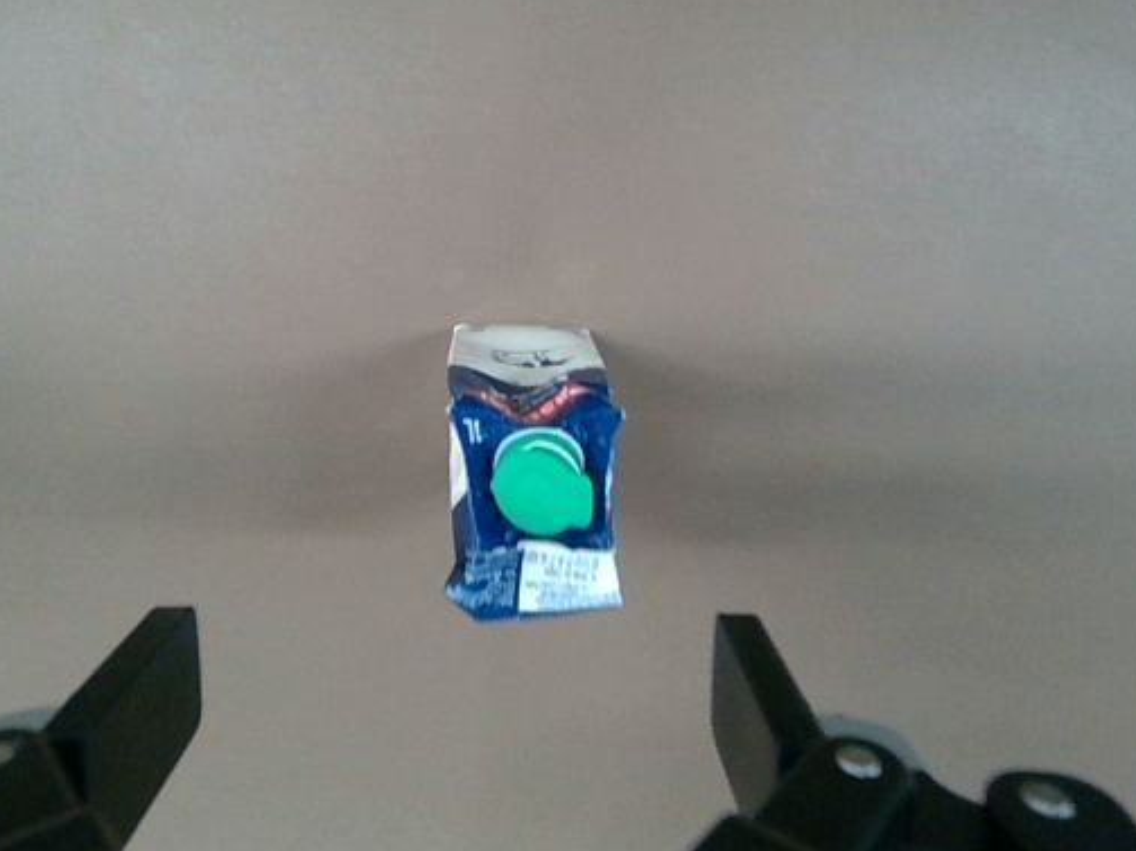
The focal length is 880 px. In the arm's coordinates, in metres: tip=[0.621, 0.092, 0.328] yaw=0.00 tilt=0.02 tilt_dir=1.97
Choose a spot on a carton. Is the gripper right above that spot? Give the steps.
Carton: at (531, 495)
Spot straight below the gripper: (490, 451)
Offset right in the image ~ 0.014 m
Offset up in the image ~ -0.013 m
Image right, in the arm's axes = (cos(yaw), sin(yaw)) = (cos(0.00), sin(0.00)) = (1.000, 0.000)
Image up, in the arm's axes = (-sin(yaw), cos(yaw)) = (0.000, 1.000)
Move = offset right * image right + offset up * image up = 0.014 * (1.000, 0.000) + (-0.013) * (0.000, 1.000) = (0.014, -0.013) m
Goal = tip + move = (0.621, 0.092) + (0.014, -0.013) = (0.635, 0.079) m
Length of the move = sqrt(0.014**2 + (-0.013)**2) = 0.019 m
Lined up (within 0.02 m)? 0.019 < 0.02, so yes
